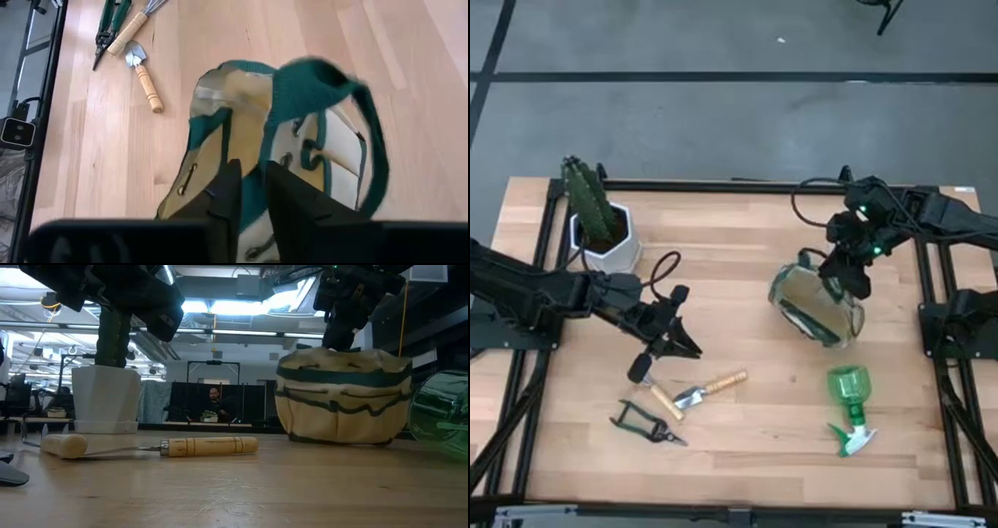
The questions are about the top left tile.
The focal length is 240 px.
How far is pixel [87, 143] from where the picture was taken?
A: 38.7 centimeters
B: 82.2 centimeters
A: 38.7 centimeters
Camera-wise, pixel [393, 74] or pixel [295, 19], which is closer?
A: pixel [393, 74]
B: pixel [295, 19]
A: pixel [393, 74]
How far off is pixel [393, 74] from the trowel at [141, 69]?
A: 35.3 centimeters
B: 21.0 centimeters
A: 35.3 centimeters
If I'm looking through this camera, how far away is the trowel at [141, 69]?
A: 58.6 centimeters
B: 136.4 centimeters
C: 38.4 centimeters
D: 89.4 centimeters
C: 38.4 centimeters
Along the viewing direction, how far away is pixel [41, 61]?
A: 50.2 centimeters
B: 11.7 centimeters
C: 24.3 centimeters
A: 50.2 centimeters
what's the gap in depth from pixel [446, 184] to pixel [287, 57]
A: 9.1 centimeters
B: 26.4 centimeters
C: 15.5 centimeters
A: 9.1 centimeters
Estimate depth: pixel [237, 14].
A: 51.4 centimeters
B: 72.6 centimeters
C: 36.4 centimeters
D: 25.8 centimeters
C: 36.4 centimeters
